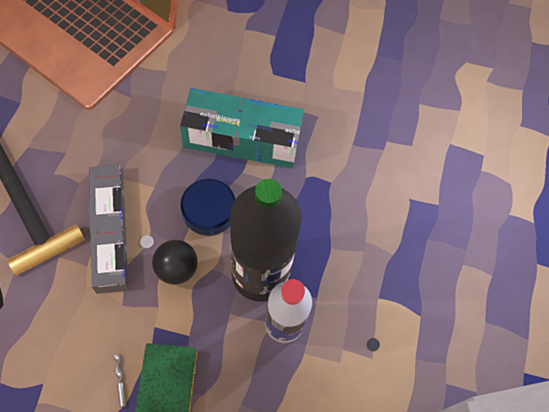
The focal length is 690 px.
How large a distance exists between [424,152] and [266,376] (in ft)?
1.49

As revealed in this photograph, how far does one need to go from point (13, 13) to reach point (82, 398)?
2.199ft

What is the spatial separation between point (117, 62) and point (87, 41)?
67mm

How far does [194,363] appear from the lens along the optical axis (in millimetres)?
982

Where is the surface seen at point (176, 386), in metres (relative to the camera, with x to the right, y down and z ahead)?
(-0.136, 0.251, 0.965)

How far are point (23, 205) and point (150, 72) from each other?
0.31 meters

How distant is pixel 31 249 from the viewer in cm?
103.1

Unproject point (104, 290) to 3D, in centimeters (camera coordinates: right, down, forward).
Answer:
(-25.0, 12.4, 102.4)

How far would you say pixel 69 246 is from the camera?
1.05 meters

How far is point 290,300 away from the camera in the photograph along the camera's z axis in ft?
2.83

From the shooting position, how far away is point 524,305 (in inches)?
41.70

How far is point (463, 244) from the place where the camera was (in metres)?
1.09

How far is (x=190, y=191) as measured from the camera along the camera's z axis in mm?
1069

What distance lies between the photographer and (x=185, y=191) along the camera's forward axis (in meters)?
1.07

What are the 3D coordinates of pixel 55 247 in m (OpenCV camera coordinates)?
(-0.325, 0.061, 1.035)

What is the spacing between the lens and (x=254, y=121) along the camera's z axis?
1080 millimetres

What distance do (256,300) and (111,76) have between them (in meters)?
0.46
